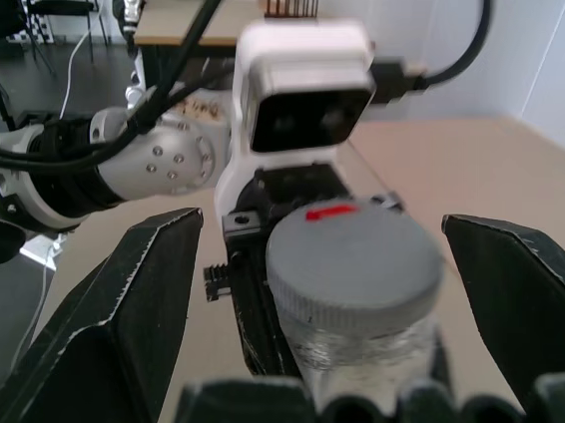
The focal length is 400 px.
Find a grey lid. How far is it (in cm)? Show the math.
Location: (359, 270)
Edges: (267, 256), (440, 278)
Span in the image = √((440 − 267)² + (278 − 256)²) = 174 px
Physical span ≈ 4.4 cm
Distance from the camera = focal length × physical span / span in the image = 400 × 4.4 / 174 = 10.1 cm
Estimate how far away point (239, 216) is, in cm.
15.4
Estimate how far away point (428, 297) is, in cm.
9.4
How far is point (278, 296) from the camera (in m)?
0.098
